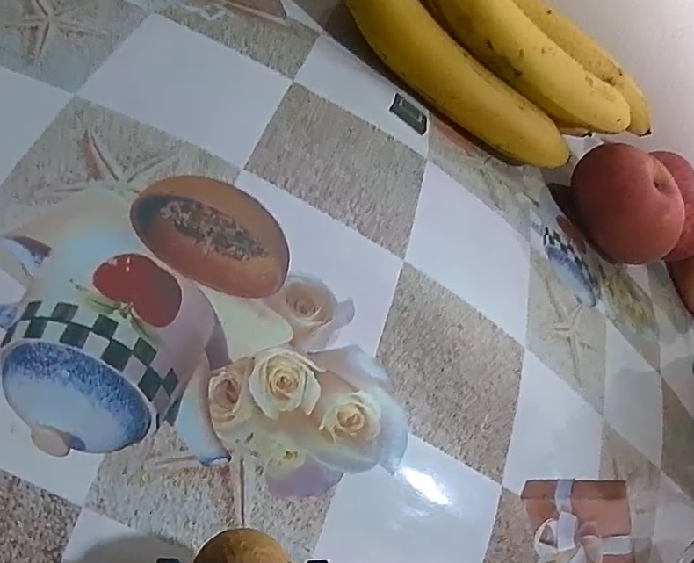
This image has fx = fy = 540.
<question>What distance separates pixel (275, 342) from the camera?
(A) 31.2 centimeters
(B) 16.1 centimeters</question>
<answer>(B)</answer>
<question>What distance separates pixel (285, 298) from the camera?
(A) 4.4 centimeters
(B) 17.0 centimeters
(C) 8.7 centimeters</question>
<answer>(B)</answer>
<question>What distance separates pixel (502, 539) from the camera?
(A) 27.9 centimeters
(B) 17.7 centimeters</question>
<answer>(B)</answer>
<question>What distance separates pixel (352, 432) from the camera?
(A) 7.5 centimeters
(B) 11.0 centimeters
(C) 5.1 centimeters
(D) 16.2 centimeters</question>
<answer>(D)</answer>
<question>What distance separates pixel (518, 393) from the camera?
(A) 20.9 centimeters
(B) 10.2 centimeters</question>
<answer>(A)</answer>
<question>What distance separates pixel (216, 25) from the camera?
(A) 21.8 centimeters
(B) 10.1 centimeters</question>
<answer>(A)</answer>
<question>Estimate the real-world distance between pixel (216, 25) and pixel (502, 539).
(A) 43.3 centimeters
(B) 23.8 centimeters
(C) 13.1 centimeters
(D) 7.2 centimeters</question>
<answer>(B)</answer>
